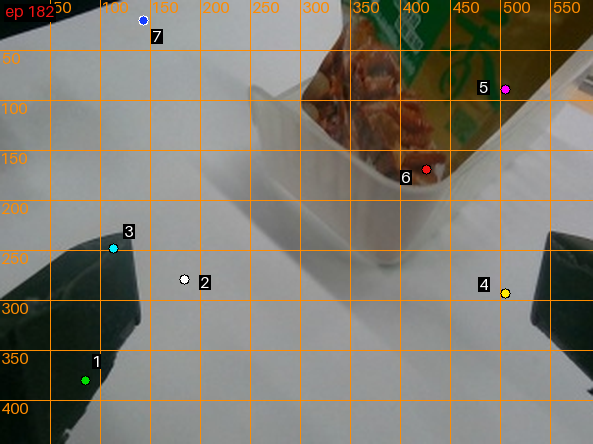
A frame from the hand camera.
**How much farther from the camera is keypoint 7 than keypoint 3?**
37.0 cm

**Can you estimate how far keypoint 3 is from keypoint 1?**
2.4 cm

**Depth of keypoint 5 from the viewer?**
16.7 cm

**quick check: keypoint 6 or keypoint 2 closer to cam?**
Keypoint 6

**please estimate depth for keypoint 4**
25.3 cm

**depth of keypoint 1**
6.9 cm

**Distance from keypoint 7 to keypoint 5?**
41.7 cm

